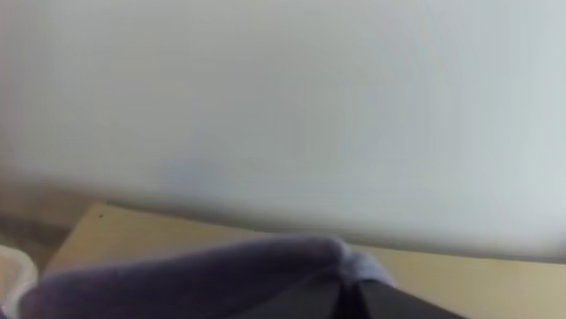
What's the depth of the surface at (504, 108) in this frame in mm?
Answer:
I'd estimate 536 millimetres.
What's the depth of the surface at (339, 199) in this frame in mm?
Answer:
I'd estimate 624 millimetres.
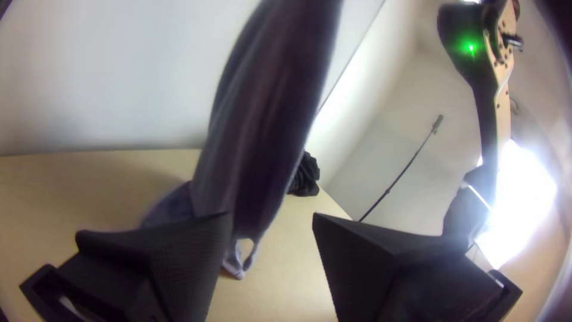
What's the depth of the surface at (420, 169) in this frame in mm?
Answer:
I'd estimate 1431 millimetres.
What's the depth of the surface at (338, 195) in this frame in mm?
Answer:
I'd estimate 1939 millimetres.
